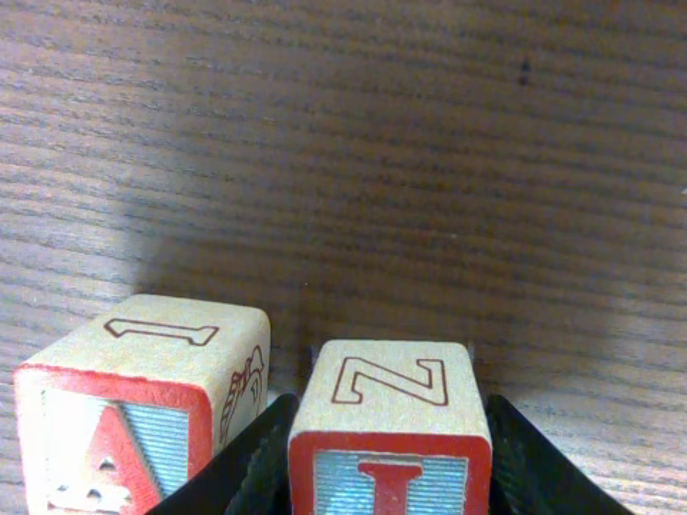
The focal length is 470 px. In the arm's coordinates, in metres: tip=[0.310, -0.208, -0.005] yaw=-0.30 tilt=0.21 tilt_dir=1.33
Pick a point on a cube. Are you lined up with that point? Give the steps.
Cube: at (142, 392)
Going straight down, the gripper lands at: (381, 422)
Gap right in the image ~ -0.034 m
Gap up in the image ~ 0.020 m
Image right, in the arm's axes = (cos(yaw), sin(yaw)) = (cos(-0.30), sin(-0.30)) = (0.955, -0.296)
Image up, in the arm's axes = (-sin(yaw), cos(yaw)) = (0.296, 0.955)
Move = gap right * image right + gap up * image up = -0.034 * (0.955, -0.296) + 0.020 * (0.296, 0.955) = (-0.027, 0.029) m
Target = tip + move = (0.310, -0.208) + (-0.027, 0.029) = (0.283, -0.179) m
Length of the move = sqrt((-0.027)**2 + 0.029**2) = 0.040 m
Lined up (within 0.02 m)? 0.040 >= 0.02, so no
